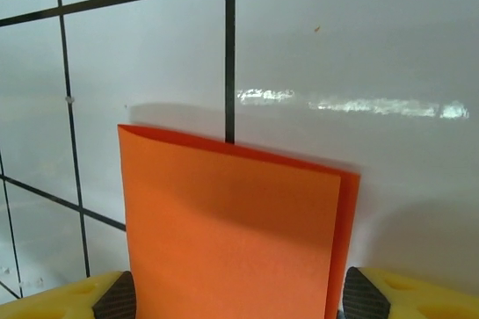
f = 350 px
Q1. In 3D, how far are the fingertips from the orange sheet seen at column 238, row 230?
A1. 2.4 centimeters.

